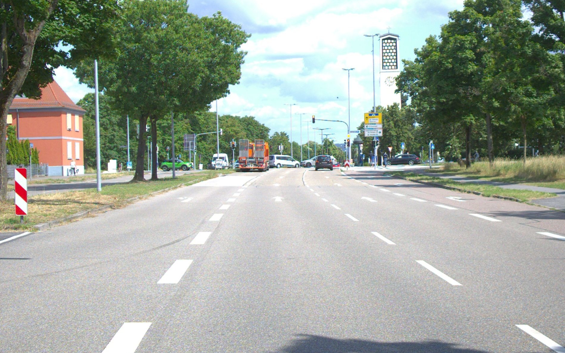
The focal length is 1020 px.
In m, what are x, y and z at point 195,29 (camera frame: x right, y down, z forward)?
(-4.91, -8.20, 57.56)

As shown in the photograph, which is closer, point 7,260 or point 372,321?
point 372,321

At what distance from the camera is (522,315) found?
10.0 m

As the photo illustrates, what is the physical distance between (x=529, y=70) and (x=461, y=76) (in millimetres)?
18022

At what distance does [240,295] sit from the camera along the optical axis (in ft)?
36.5

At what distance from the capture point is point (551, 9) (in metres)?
51.1

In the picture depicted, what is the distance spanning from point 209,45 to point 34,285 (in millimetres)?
50684

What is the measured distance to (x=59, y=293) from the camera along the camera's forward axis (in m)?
11.6

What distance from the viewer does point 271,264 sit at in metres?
14.6

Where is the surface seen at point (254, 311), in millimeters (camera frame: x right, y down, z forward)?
(-268, 1301, 9911)

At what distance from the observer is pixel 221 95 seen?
6360 centimetres

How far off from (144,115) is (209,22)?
277 inches

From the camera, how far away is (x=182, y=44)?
187ft

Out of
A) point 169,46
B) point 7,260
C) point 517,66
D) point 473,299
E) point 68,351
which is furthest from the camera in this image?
point 169,46

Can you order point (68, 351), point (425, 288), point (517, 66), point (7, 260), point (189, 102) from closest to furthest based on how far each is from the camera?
point (68, 351), point (425, 288), point (7, 260), point (517, 66), point (189, 102)

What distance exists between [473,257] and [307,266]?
3.10 metres

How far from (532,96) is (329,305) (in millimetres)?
41254

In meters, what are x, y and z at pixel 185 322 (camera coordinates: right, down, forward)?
(-0.89, 1.34, 9.45)

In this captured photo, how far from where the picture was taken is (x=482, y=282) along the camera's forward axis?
12.7 meters

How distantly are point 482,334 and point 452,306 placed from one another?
1.59 m

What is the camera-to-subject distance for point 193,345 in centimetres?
824

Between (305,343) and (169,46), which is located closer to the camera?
(305,343)

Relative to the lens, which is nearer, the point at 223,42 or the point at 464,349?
the point at 464,349
